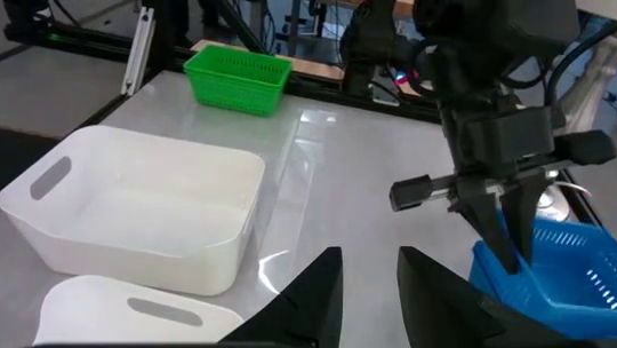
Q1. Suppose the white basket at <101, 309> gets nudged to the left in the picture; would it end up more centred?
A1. No

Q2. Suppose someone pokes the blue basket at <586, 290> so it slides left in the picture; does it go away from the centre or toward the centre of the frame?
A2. Toward the centre

